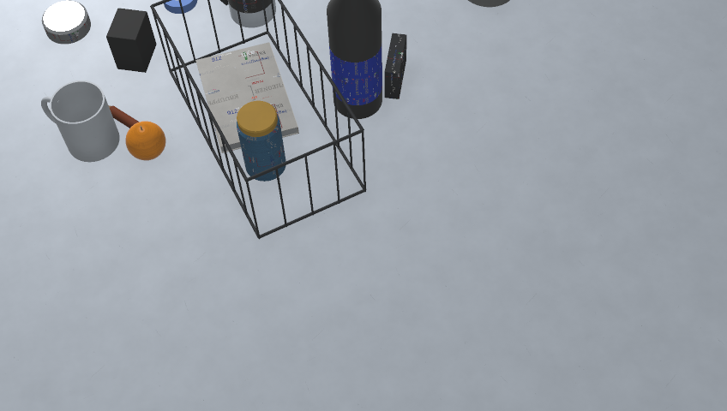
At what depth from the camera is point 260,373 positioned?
1.554m

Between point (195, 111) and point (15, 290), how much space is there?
1.373ft

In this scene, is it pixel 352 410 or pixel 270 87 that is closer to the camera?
pixel 352 410

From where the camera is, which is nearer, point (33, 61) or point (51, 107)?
point (51, 107)

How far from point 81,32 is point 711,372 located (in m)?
1.253

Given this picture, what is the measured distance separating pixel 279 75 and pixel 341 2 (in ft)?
0.928

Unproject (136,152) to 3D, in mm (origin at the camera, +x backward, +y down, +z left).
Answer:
(-1729, -89, 384)

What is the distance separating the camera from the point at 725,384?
1.528 m

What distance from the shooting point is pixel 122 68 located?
73.82 inches

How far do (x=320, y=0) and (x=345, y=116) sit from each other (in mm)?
283

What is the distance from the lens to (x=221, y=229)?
5.549 ft

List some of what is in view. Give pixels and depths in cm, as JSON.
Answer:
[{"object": "mug", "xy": [80, 107], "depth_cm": 177.6}]

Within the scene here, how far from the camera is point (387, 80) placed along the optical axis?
1.787 meters

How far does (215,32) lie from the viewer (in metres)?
1.846

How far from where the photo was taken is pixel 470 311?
1.602 metres

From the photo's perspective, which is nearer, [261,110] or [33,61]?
[261,110]

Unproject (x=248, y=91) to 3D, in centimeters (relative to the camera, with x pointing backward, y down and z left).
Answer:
(-182.0, -20.4, 20.6)

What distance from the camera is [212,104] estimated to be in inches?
71.11
